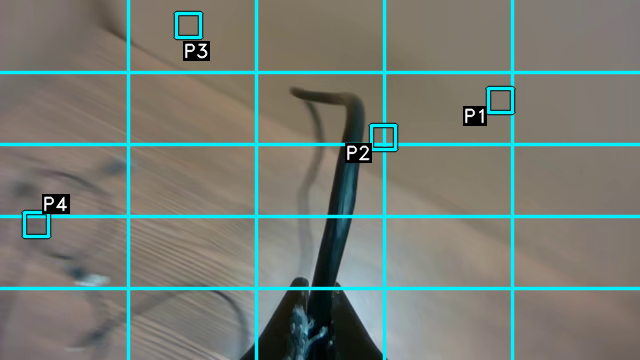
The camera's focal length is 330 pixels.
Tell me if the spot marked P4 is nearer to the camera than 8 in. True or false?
false
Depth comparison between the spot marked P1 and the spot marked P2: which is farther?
the spot marked P2
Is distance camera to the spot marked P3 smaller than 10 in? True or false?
false
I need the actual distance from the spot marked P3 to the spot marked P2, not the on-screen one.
14.1 in
